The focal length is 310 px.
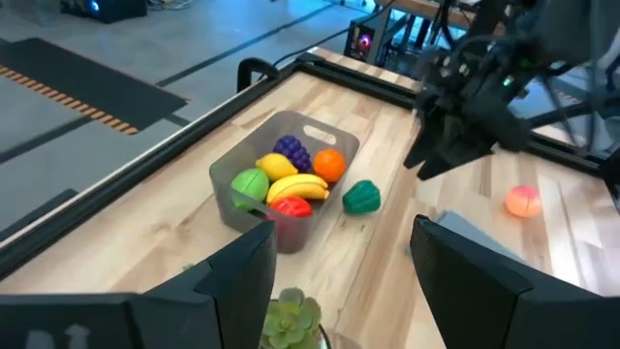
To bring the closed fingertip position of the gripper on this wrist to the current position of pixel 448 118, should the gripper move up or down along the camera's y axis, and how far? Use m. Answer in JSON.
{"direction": "up", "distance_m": 0.083}

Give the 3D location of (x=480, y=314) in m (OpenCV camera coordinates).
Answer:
(0.036, 0.030, 0.068)

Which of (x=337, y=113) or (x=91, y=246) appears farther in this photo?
(x=337, y=113)

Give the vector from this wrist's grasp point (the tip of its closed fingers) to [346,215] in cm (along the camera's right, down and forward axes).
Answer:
(3.9, 3.7, 35.4)

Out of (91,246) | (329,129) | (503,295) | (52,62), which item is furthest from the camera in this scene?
(52,62)

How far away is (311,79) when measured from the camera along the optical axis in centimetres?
78.4

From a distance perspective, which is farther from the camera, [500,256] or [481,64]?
[481,64]

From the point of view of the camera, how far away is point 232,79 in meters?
2.514

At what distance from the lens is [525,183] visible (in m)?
0.601

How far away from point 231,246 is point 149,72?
9.030ft

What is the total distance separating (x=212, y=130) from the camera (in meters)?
0.561

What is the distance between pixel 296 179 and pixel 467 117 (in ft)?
0.763

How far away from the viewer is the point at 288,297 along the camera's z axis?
0.277 m

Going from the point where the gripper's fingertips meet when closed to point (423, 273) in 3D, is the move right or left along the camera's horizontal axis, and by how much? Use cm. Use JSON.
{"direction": "right", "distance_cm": 2.3}

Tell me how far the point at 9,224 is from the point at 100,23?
2.421m

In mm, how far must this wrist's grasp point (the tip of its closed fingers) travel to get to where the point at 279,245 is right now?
287

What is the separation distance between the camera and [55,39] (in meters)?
2.550

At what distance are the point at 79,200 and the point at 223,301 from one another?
0.429 meters

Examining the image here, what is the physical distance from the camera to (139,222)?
39.5 cm

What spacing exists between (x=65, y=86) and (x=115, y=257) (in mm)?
2345

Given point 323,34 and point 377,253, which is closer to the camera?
point 377,253

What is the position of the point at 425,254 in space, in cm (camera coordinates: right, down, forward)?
(3.3, 2.3, 9.3)

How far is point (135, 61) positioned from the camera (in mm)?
2477

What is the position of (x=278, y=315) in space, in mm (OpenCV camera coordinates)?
(-29, 115, 261)

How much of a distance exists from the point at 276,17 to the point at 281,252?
4.066m

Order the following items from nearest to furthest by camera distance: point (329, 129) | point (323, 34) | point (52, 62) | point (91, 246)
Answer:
point (91, 246) → point (329, 129) → point (52, 62) → point (323, 34)

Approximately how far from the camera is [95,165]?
160.3 cm
